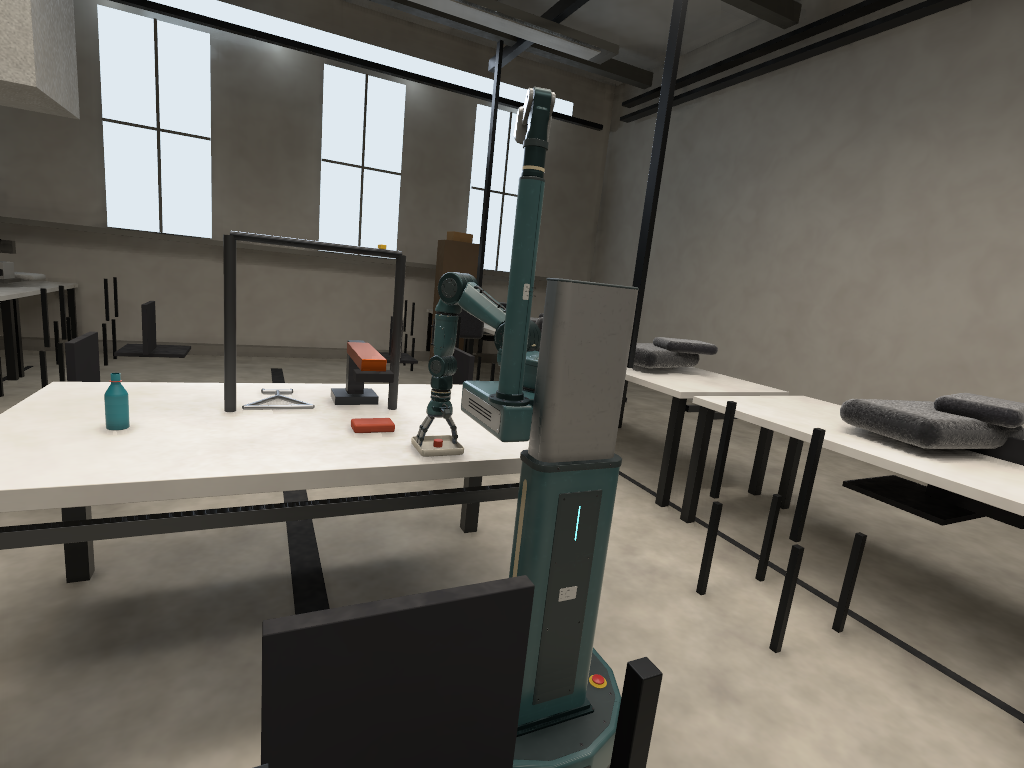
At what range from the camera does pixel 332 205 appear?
667.4 cm

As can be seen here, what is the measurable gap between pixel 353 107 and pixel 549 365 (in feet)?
22.207

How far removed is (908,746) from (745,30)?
22.695 feet

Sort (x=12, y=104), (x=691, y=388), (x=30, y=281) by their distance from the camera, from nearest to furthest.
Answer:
(x=691, y=388), (x=12, y=104), (x=30, y=281)

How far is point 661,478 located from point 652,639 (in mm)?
1359

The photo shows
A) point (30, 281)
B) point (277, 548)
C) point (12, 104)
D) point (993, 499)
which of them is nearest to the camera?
point (993, 499)

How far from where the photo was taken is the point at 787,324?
5.465 metres

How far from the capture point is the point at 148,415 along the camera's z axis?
1.610 metres

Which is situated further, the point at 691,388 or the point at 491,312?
the point at 691,388

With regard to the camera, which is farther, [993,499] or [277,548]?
[277,548]

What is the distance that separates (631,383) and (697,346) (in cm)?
382.1

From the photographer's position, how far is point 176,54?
5687 millimetres

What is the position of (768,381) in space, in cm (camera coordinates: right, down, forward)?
(278.9, -2.7, 566.3)

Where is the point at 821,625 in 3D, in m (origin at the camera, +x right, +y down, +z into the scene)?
(1.291, 1.007, 2.172)

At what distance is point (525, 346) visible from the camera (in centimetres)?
108.2

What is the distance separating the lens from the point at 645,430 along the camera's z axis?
196.79 inches

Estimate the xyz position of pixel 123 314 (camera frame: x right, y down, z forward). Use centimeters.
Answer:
(-455.9, -81.6, 611.1)

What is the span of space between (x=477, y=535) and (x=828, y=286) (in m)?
4.421

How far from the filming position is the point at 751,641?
2.021 m

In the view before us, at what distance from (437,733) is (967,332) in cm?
503.9

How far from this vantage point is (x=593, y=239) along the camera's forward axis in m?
8.582

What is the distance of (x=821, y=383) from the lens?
5.130m

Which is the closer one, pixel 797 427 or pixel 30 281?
pixel 797 427
